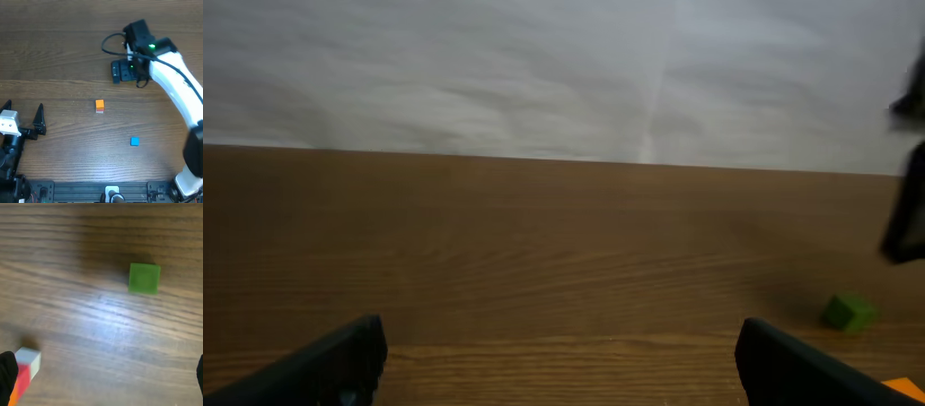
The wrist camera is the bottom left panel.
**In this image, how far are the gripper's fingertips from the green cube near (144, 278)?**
around 9.4 centimeters

